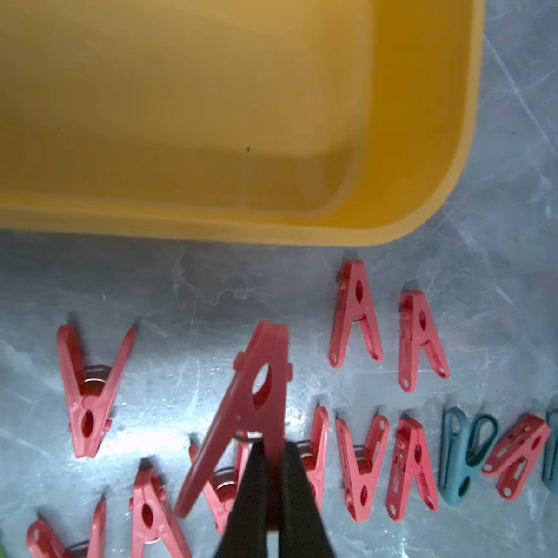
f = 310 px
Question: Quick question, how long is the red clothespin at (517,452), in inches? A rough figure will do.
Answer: 2 inches

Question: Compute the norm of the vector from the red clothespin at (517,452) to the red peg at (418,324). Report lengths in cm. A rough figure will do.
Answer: 12 centimeters

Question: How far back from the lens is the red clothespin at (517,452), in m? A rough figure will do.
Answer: 0.21 meters

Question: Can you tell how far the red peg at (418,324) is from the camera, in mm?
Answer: 185 millimeters

